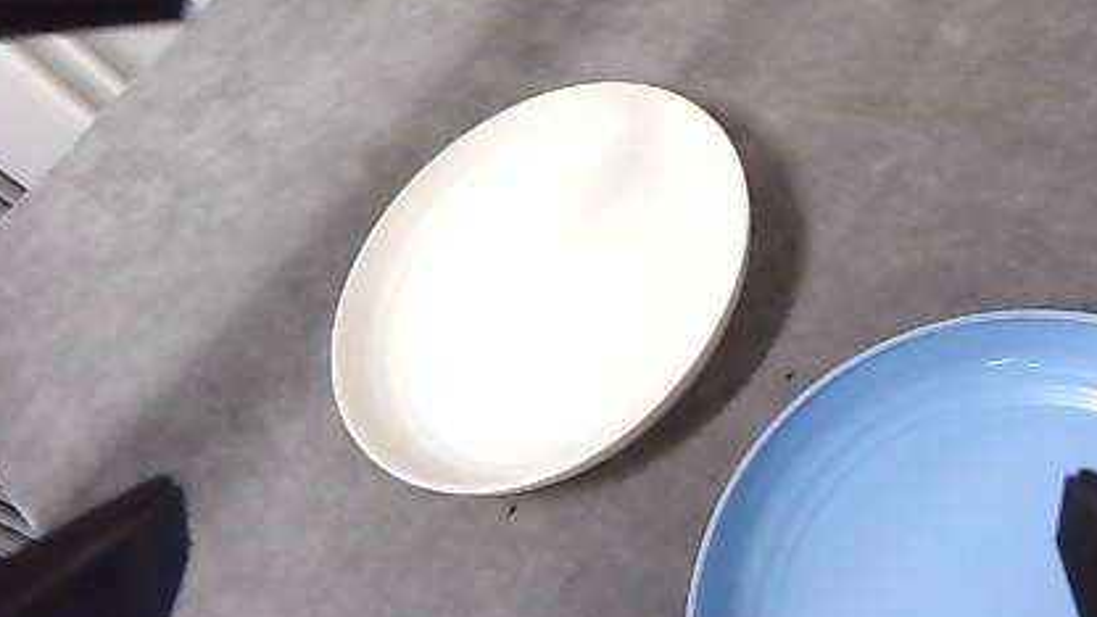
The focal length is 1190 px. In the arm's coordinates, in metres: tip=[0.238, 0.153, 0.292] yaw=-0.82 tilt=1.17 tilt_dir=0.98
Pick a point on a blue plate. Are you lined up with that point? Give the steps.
Blue plate: at (1027, 573)
Going straight down, the gripper lands: below the image
Error right in the image ≈ 0.003 m
Error up in the image ≈ 0.104 m
Image right, in the arm's axes = (cos(yaw), sin(yaw)) = (cos(-0.82), sin(-0.82)) = (0.682, -0.731)
Image up, in the arm's axes = (-sin(yaw), cos(yaw)) = (0.731, 0.682)
Move = error right * image right + error up * image up = 0.003 * (0.682, -0.731) + 0.104 * (0.731, 0.682) = (0.078, 0.069) m
Target = tip + move = (0.238, 0.153) + (0.078, 0.069) = (0.316, 0.222) m
Distance to move = sqrt(0.078^2 + 0.069^2) = 0.104 m
Lined up (within 0.02 m)? 0.104 >= 0.02, so no
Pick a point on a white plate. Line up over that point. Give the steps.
White plate: at (541, 280)
Going straight down, the gripper lands: below the image
Error right in the image ≈ -0.166 m
Error up in the image ≈ 0.272 m
Image right, in the arm's axes = (cos(yaw), sin(yaw)) = (cos(-0.82), sin(-0.82)) = (0.682, -0.731)
Image up, in the arm's axes = (-sin(yaw), cos(yaw)) = (0.731, 0.682)
Move = error right * image right + error up * image up = -0.166 * (0.682, -0.731) + 0.272 * (0.731, 0.682) = (0.086, 0.307) m
Target = tip + move = (0.238, 0.153) + (0.086, 0.307) = (0.324, 0.460) m
Distance to move = sqrt(0.086^2 + 0.307^2) = 0.319 m
Lined up before moving (within 0.02 m)? 0.319 >= 0.02, so no
